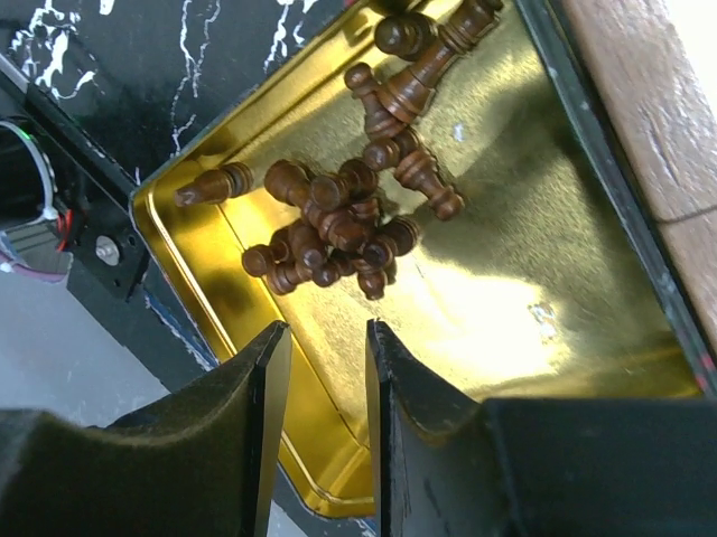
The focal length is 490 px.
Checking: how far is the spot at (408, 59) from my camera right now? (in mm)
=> 170 mm or so.
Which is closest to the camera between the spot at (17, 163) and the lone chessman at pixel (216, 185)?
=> The lone chessman at pixel (216, 185) is nearer the lens.
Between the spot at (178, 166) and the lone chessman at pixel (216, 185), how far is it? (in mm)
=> About 18 mm apart.
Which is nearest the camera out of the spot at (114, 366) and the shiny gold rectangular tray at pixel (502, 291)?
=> Looks like the shiny gold rectangular tray at pixel (502, 291).
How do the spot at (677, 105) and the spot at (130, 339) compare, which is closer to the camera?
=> The spot at (677, 105) sits closer.
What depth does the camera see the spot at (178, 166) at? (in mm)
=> The depth is 202 mm.
